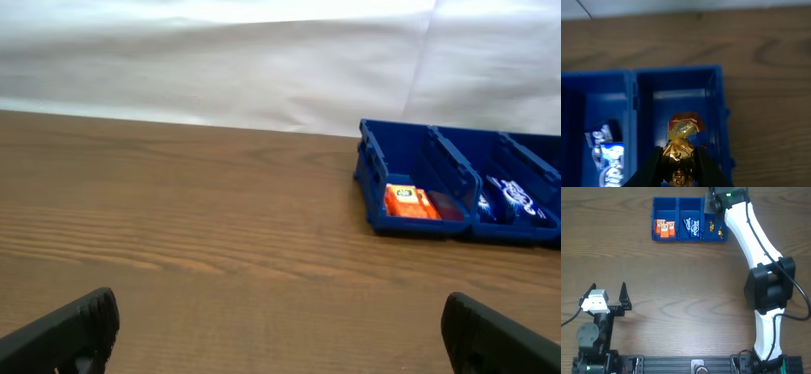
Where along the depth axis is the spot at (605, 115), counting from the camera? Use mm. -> Approximately 252mm
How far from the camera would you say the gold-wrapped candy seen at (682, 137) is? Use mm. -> Approximately 87mm
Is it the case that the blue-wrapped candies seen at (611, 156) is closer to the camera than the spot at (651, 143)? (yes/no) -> Yes
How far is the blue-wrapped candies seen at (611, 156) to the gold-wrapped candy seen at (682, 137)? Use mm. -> Approximately 150mm
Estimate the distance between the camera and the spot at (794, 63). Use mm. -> Approximately 284mm
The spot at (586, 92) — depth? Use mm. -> Approximately 246mm
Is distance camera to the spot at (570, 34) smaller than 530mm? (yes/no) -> Yes
